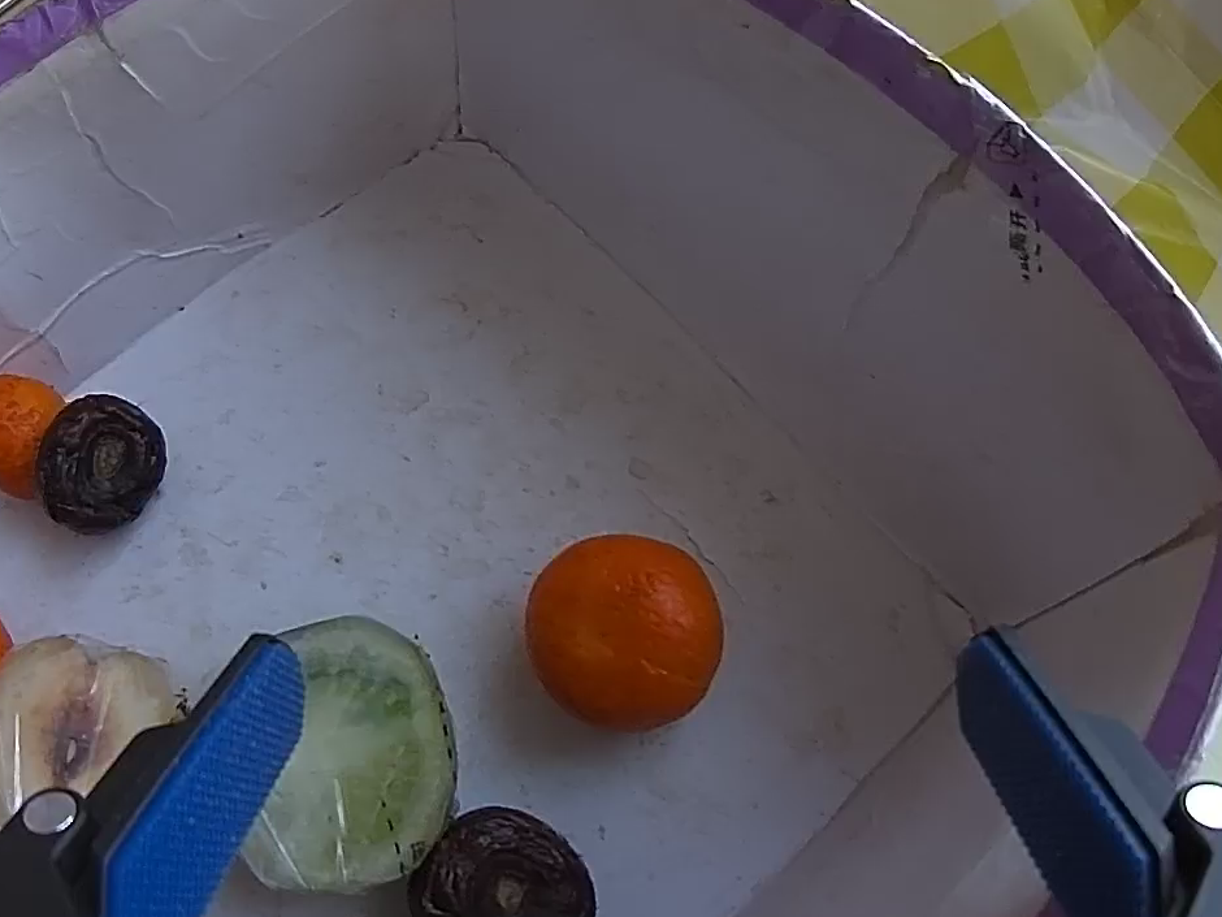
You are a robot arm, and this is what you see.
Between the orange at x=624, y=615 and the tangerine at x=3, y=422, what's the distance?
0.178 meters
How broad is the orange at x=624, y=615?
0.043 meters
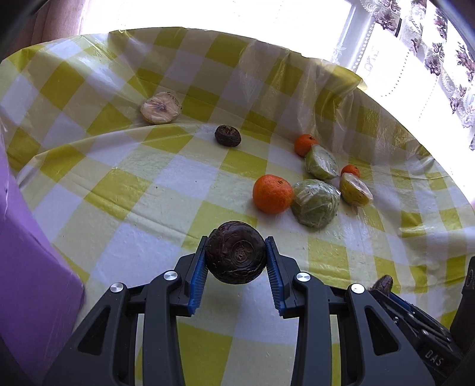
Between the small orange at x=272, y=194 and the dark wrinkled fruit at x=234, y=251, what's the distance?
0.085 meters
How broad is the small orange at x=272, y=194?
0.040 meters
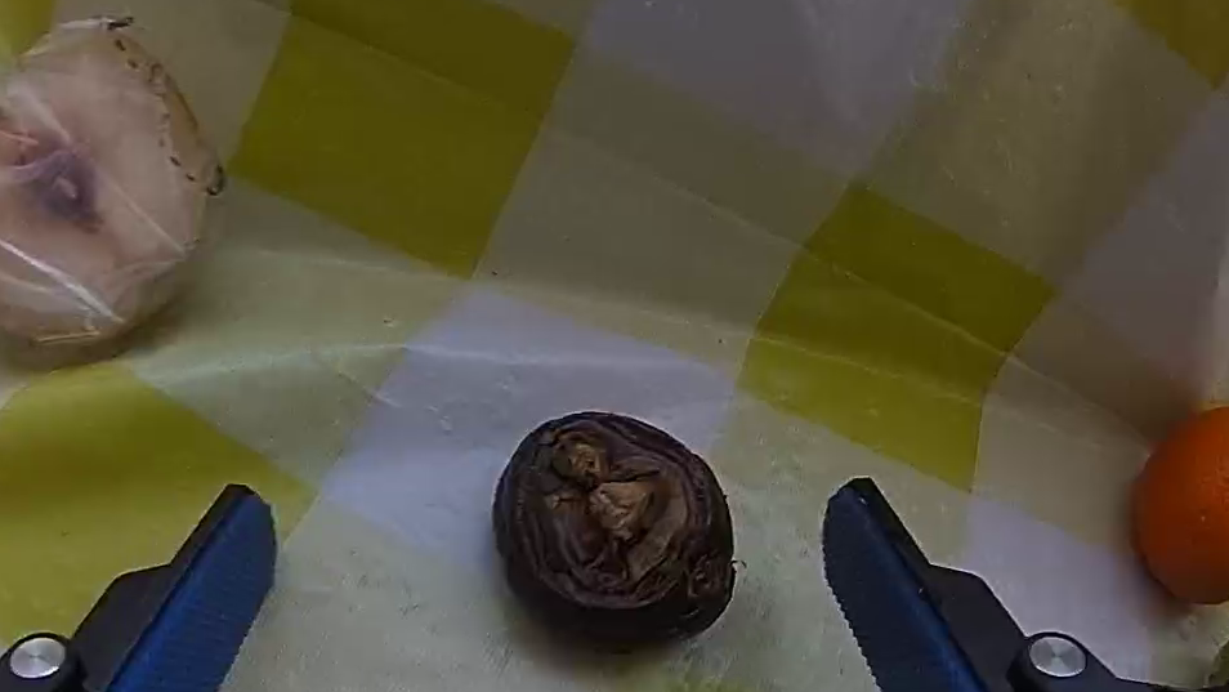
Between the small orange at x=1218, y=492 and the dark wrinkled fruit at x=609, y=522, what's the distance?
0.129 meters
